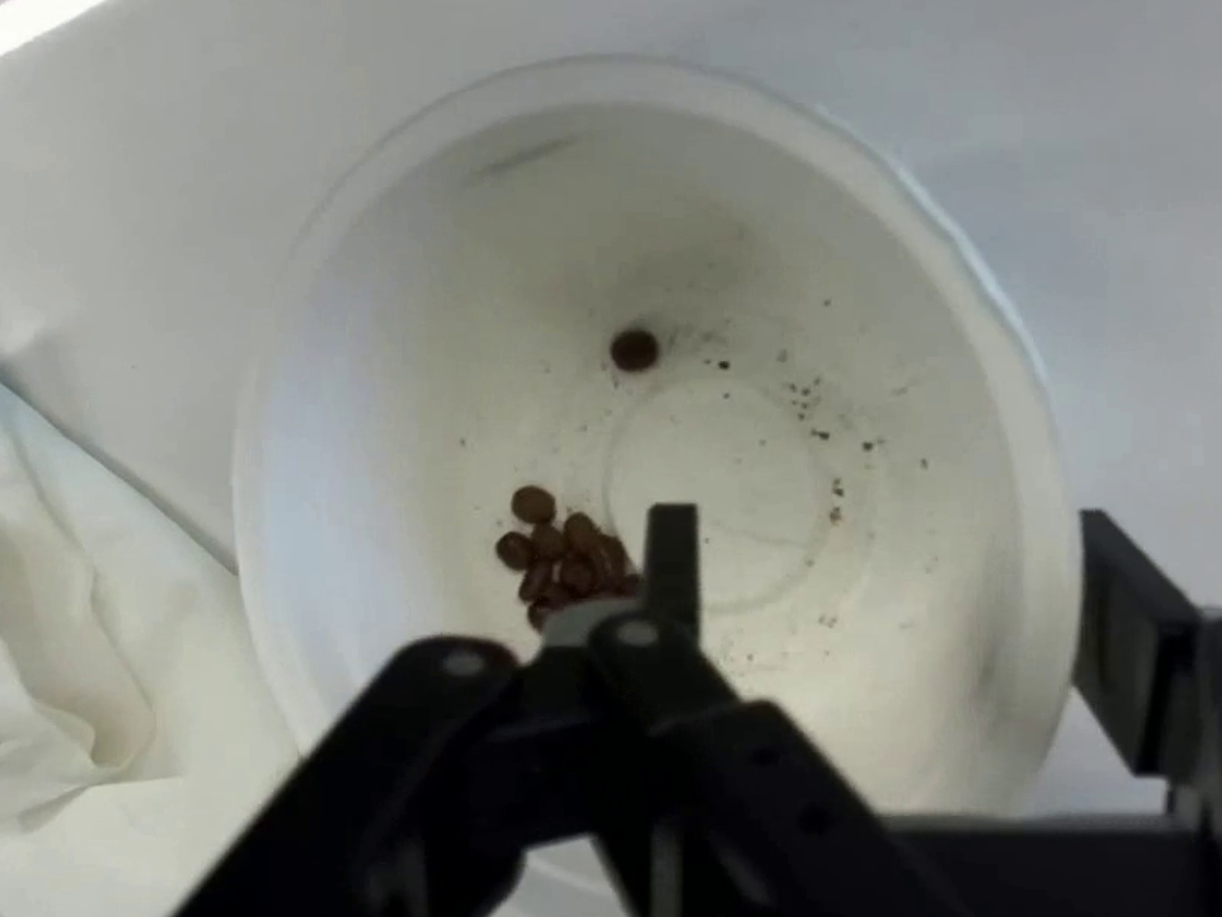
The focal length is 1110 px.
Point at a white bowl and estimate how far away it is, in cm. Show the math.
Location: (609, 194)
Opposite edges: (254, 380), (1058, 466)
Apparent size = √((1058 - 254)² + (466 - 380)²) = 809 px
Real size ≈ 12.4 cm
Distance from the camera = focal length · real size / apparent size = 1110 · 12.4 / 809 = 17.0 cm
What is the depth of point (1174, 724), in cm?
13.2
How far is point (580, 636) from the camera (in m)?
0.13
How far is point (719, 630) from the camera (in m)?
0.21
